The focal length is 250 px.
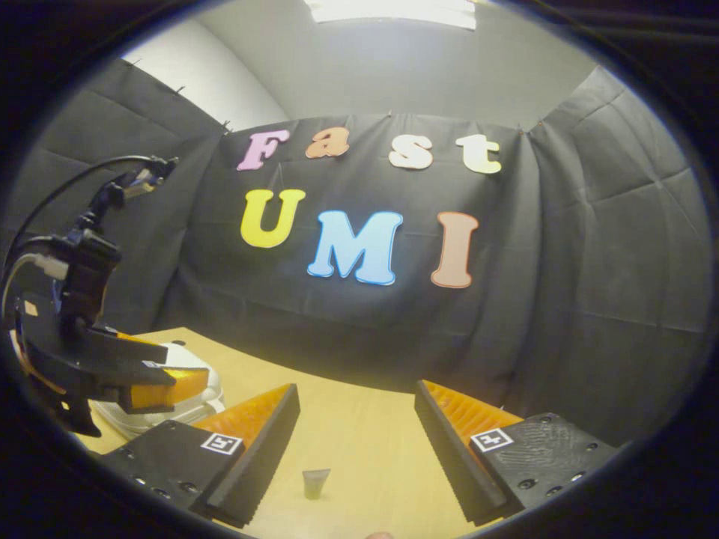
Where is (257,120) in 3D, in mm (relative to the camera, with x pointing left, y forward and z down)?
(1007, 1769, -1685)

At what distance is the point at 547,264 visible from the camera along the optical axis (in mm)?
665

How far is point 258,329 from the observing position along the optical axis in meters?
0.906

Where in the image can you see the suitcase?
(195, 404)

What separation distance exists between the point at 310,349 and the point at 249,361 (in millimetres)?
242

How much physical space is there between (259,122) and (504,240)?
2.424m

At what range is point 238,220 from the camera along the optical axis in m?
1.009

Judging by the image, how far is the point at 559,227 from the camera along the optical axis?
60.6cm

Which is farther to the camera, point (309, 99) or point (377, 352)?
point (309, 99)

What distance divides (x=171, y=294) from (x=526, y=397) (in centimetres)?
168.5

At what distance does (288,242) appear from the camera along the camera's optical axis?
0.941 meters

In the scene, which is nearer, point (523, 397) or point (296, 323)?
point (523, 397)

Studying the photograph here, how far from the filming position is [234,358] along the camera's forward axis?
705 millimetres

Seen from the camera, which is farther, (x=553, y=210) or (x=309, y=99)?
(x=309, y=99)

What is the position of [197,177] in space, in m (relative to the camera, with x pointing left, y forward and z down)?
(0.960, 1.076, -0.633)

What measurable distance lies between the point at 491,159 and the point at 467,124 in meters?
0.273

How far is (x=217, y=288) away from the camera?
0.972m

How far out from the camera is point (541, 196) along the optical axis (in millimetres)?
730
